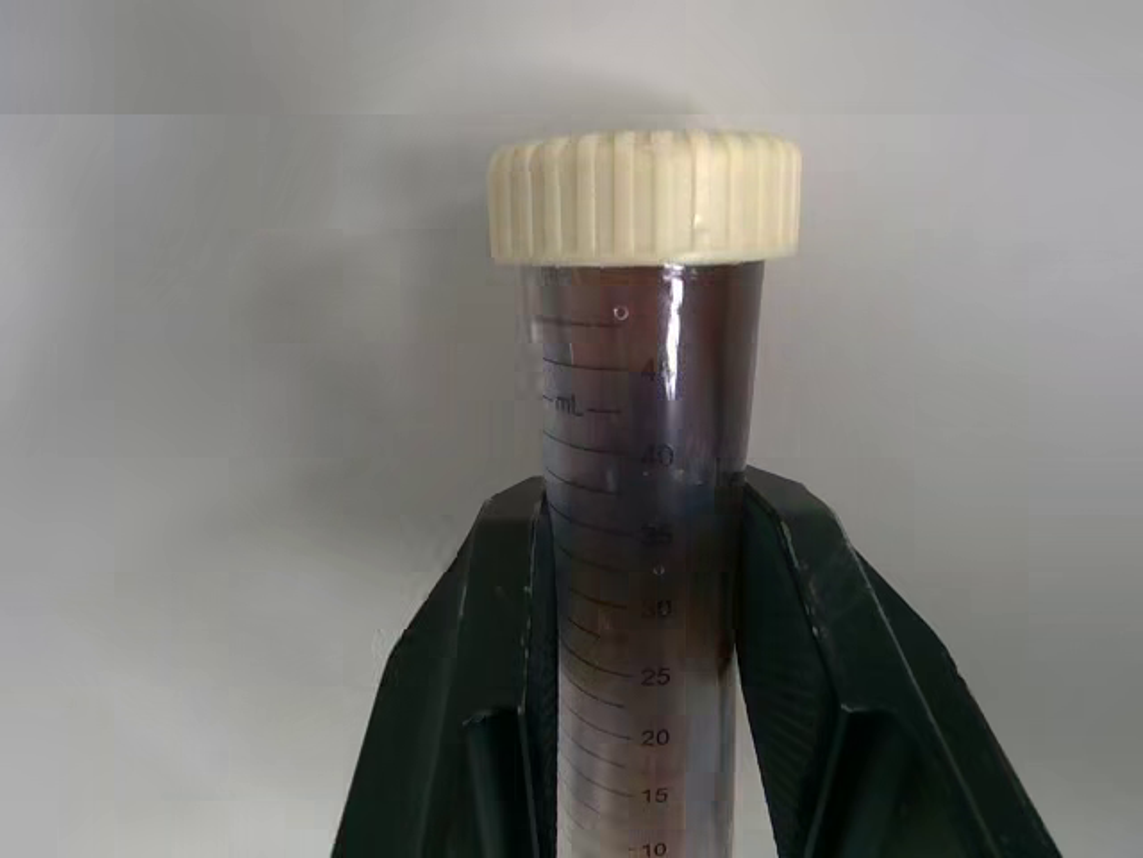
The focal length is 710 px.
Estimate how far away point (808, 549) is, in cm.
7.1
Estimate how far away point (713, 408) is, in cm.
7.4
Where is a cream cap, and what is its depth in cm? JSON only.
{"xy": [625, 197], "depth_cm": 6.5}
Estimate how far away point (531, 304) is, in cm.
7.7
